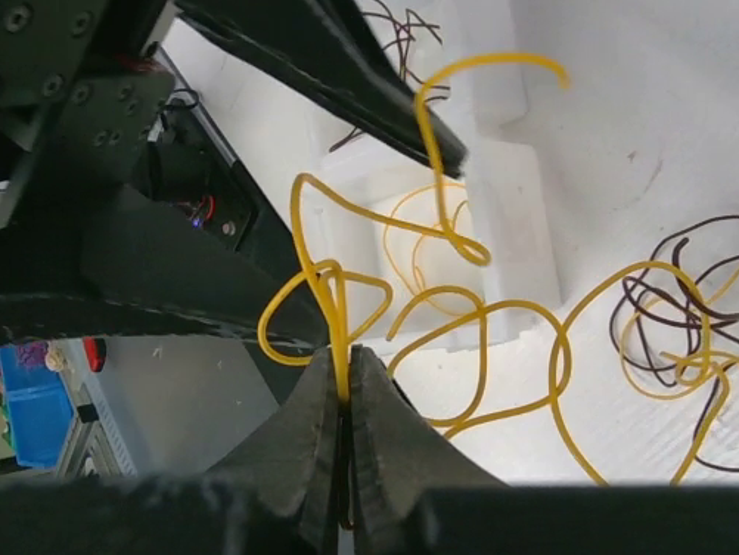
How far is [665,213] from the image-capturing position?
0.342 m

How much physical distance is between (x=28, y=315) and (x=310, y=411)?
8.0cm

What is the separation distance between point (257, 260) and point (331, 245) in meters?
0.162

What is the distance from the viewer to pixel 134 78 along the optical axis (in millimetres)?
161

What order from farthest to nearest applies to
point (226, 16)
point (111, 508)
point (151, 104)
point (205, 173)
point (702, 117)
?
point (205, 173)
point (702, 117)
point (151, 104)
point (226, 16)
point (111, 508)

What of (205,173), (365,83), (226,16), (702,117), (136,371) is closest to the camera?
(226,16)

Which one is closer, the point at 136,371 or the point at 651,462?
the point at 651,462

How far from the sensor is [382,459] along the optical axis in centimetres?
8.1

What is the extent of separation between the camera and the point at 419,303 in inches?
17.71

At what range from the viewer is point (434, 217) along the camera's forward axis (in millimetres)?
441

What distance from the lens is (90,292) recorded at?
5.82 inches

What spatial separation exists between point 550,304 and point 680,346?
7.2cm

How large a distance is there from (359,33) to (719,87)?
10.05 inches

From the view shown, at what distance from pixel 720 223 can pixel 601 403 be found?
0.120 metres

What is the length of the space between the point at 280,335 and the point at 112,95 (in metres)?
0.077

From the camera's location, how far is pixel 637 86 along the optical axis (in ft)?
1.140

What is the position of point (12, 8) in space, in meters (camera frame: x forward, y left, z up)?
(0.115, 0.067, 0.050)

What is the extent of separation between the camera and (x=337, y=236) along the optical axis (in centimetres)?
46.6

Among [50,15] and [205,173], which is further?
[205,173]

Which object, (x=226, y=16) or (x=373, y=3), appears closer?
(x=226, y=16)

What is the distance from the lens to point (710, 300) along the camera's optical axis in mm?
328

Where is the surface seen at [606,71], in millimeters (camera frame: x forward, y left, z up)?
(359, -133, 116)

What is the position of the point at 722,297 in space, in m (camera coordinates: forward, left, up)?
(0.325, -0.178, -0.010)
